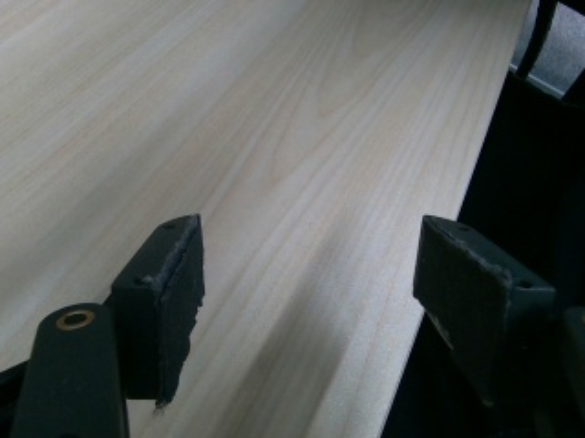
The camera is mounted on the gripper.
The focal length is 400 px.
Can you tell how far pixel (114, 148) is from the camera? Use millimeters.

It's 140 millimeters away.

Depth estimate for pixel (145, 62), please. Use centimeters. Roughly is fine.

Depth: 16 centimeters.

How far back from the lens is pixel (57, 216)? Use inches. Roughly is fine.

That's 5 inches.

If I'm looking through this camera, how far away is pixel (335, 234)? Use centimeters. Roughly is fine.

15 centimeters, roughly.

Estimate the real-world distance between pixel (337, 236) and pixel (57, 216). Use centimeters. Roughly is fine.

They're about 9 centimeters apart.

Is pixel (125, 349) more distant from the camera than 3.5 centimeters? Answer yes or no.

yes

